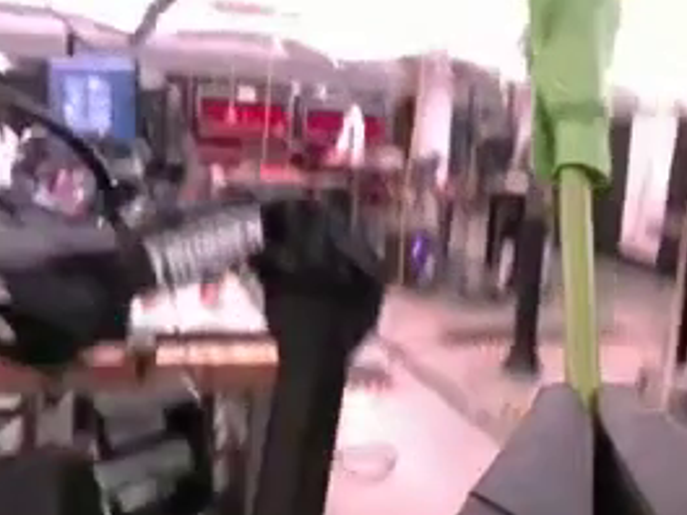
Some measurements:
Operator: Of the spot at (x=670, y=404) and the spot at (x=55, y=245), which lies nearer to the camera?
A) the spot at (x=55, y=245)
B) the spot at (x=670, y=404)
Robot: A) the spot at (x=55, y=245)
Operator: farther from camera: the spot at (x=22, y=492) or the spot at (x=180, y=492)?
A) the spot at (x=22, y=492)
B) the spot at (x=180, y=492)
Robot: B) the spot at (x=180, y=492)
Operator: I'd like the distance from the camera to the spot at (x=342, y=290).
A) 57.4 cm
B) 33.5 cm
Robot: A) 57.4 cm
